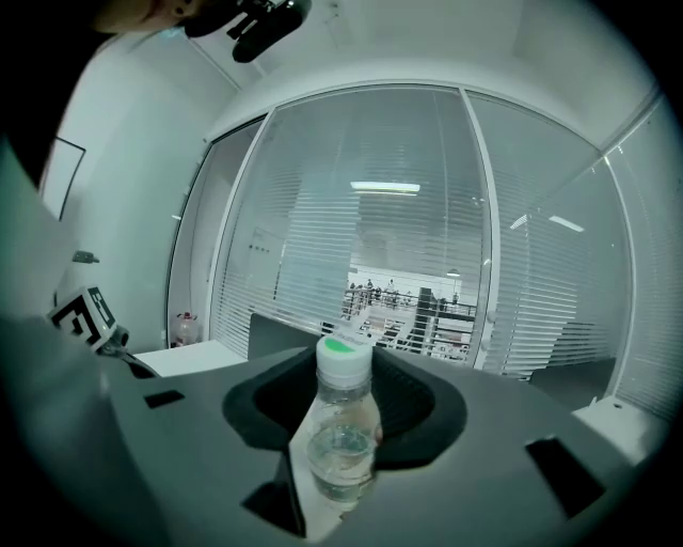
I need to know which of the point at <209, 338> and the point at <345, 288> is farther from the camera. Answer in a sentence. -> In this photo, of the point at <209, 338> and the point at <345, 288>, the more distant one is the point at <209, 338>.
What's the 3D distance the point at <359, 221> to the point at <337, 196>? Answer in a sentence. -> Measured in 3D, the distance from the point at <359, 221> to the point at <337, 196> is 15.3 cm.
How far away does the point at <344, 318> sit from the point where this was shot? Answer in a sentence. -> The z-distance from the camera to the point at <344, 318> is 58.8 cm.
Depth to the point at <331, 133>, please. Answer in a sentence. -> Looking through the camera, the point at <331, 133> is about 68.8 cm away.
